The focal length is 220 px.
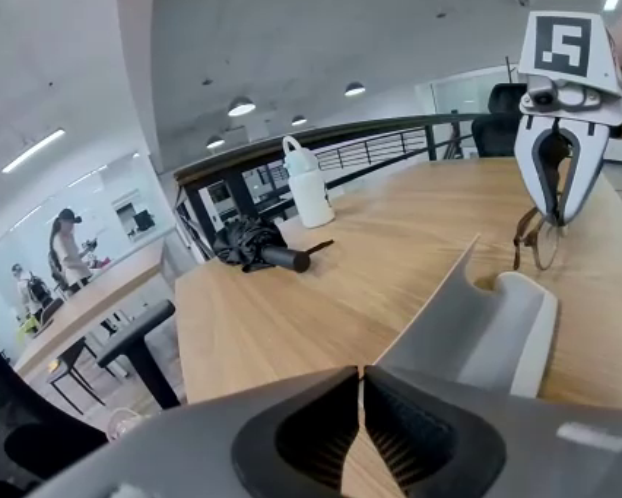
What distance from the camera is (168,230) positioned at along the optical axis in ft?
7.10

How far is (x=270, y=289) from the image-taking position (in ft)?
1.11

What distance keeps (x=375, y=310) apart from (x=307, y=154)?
1.315ft

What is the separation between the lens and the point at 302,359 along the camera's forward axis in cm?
19.6

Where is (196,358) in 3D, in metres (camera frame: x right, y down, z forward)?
(-0.147, 0.132, 0.252)

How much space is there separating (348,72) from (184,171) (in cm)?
620.7

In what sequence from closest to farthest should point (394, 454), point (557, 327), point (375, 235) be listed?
point (394, 454) → point (557, 327) → point (375, 235)

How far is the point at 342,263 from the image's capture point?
334mm

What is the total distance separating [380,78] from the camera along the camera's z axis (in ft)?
15.76

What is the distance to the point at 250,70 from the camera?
4091 millimetres

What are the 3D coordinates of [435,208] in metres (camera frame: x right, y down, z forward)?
(0.258, -0.090, 0.409)

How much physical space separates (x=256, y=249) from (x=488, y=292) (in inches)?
13.91

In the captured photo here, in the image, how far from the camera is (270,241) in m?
0.41

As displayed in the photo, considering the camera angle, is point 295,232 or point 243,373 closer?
point 243,373

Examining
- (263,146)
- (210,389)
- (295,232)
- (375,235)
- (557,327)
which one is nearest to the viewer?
(557,327)

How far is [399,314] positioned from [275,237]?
0.28 metres

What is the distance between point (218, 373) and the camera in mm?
217

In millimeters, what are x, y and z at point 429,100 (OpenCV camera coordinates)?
(3037, -4164, 4791)

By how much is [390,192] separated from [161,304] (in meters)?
0.71

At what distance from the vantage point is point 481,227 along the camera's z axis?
0.925 ft

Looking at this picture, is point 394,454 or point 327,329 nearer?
point 394,454

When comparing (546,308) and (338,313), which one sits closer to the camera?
(546,308)

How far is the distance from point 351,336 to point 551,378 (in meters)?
0.17
